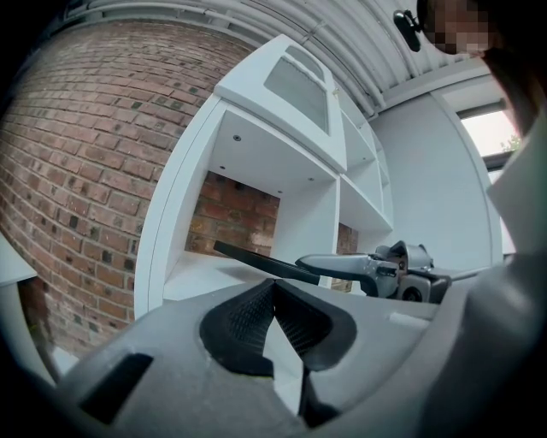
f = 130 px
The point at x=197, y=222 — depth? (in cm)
About 37.7 centimeters.

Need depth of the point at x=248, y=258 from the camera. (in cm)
Maybe 14.9 centimeters.

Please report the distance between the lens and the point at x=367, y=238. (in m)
About 0.747 meters from the camera.

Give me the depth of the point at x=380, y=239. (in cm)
Roughly 67.1 centimeters.

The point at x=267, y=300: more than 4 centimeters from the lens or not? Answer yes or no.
yes

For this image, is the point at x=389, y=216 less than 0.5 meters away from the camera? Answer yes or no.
no

